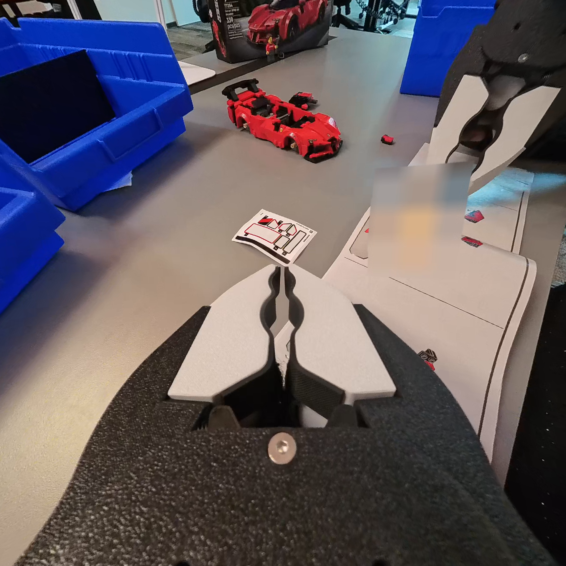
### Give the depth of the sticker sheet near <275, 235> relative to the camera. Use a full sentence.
Seen from the camera, the sticker sheet near <275, 235> lies at a depth of 22.5 centimetres.

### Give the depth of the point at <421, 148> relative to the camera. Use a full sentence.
Seen from the camera, the point at <421, 148> lies at a depth of 31.3 centimetres.

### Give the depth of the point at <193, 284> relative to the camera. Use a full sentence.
Seen from the camera, the point at <193, 284> lies at a depth of 19.8 centimetres.

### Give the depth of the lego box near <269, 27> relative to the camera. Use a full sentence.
Seen from the camera, the lego box near <269, 27> lies at a depth of 51.8 centimetres.

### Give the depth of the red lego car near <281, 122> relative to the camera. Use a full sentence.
Seen from the camera, the red lego car near <281, 122> lies at a depth of 32.7 centimetres.

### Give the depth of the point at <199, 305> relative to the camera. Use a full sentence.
Seen from the camera, the point at <199, 305> lies at a depth of 18.6 centimetres.

